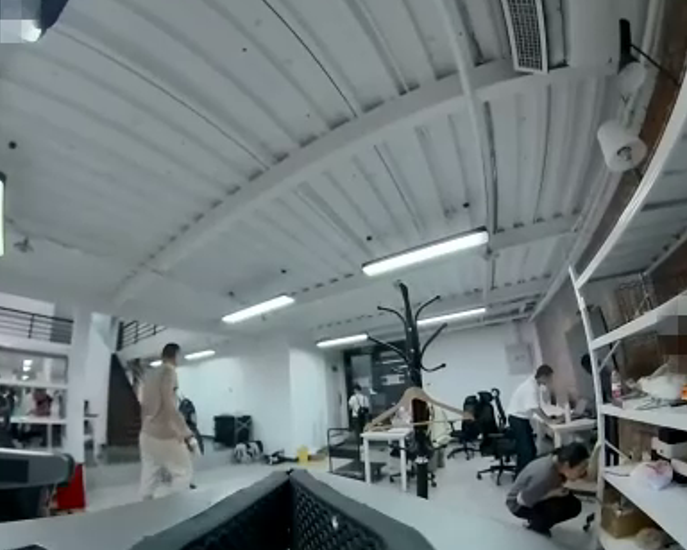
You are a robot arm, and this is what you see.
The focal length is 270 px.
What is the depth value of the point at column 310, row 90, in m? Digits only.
1.52

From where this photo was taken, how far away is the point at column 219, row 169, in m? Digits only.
1.90

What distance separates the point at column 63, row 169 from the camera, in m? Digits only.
1.39

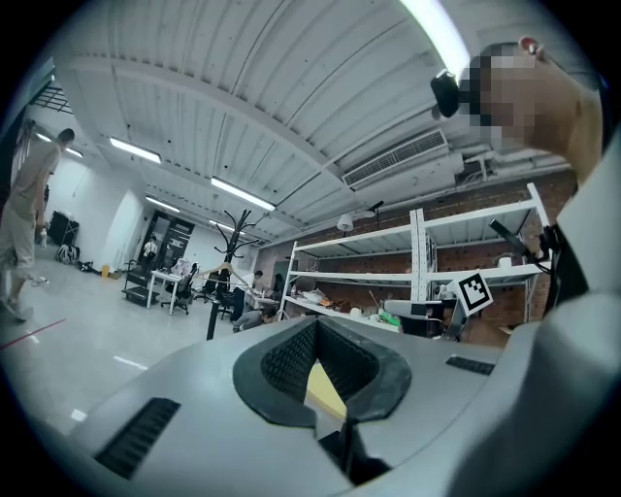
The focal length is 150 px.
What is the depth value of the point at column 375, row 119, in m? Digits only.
1.17

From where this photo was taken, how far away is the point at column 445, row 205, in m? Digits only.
1.40

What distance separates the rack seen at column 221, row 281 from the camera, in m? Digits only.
0.98

